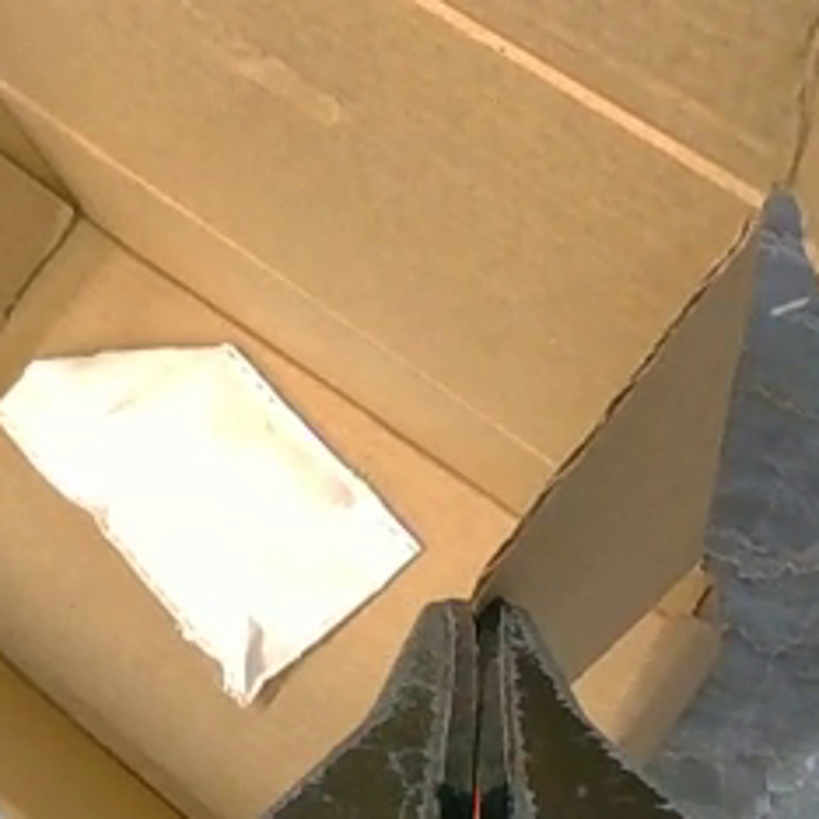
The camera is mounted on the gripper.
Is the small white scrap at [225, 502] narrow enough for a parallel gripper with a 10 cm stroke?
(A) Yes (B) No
A
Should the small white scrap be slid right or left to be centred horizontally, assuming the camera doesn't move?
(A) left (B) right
B
